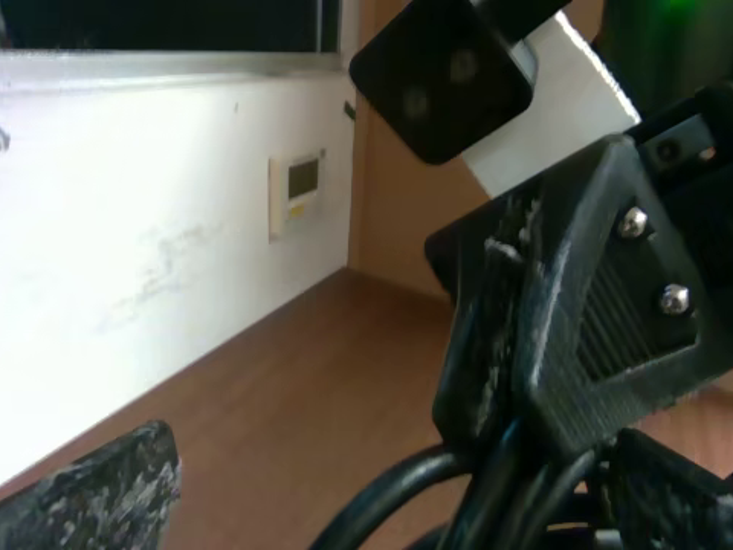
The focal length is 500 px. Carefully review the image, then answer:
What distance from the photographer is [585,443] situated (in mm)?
83

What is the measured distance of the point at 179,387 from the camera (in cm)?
66.3

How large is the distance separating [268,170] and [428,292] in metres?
0.387

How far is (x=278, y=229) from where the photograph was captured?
2.554ft

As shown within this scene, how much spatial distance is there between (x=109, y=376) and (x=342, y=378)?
28.8cm

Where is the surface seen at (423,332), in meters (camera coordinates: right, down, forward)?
(0.097, 0.095, 0.825)

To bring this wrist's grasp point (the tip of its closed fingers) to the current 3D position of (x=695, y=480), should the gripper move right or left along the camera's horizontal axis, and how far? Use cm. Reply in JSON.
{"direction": "right", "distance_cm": 4.2}

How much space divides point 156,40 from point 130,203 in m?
0.197

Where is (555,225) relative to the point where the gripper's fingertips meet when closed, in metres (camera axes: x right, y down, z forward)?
(0.034, -0.044, 0.008)

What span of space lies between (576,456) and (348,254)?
0.954m

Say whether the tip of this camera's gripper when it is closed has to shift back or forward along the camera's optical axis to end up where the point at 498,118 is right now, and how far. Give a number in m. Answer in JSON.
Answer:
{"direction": "forward", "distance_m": 0.044}

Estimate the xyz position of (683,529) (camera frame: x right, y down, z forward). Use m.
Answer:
(0.048, 0.039, 0.071)

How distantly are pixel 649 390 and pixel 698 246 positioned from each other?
0.155ft

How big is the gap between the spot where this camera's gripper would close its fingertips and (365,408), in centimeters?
57.5

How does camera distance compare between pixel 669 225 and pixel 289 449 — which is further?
pixel 289 449

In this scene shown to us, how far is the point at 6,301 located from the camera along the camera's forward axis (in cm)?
47.3

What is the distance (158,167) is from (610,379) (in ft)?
1.888

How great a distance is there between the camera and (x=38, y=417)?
53.2 centimetres

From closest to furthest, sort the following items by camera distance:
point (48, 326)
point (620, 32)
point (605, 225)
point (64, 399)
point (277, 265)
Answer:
point (605, 225) < point (620, 32) < point (48, 326) < point (64, 399) < point (277, 265)

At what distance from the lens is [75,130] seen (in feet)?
1.592

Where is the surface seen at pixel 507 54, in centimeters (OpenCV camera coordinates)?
(3.8, -5.9, 12.9)

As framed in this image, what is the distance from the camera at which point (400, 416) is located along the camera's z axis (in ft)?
2.101

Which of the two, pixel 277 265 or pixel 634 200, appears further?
pixel 277 265

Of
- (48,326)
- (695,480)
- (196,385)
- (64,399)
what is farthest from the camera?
(196,385)

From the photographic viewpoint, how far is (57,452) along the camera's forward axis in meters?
0.554

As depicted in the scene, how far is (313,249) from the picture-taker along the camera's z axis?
90.1cm

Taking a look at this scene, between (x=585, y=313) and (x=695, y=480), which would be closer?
(x=695, y=480)
